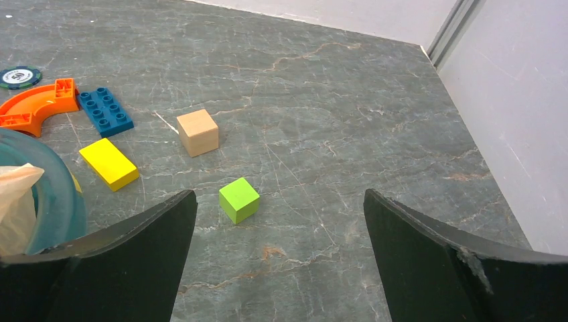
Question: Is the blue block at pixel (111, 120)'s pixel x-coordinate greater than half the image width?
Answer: no

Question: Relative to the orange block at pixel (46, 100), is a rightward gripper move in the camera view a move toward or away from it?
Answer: away from

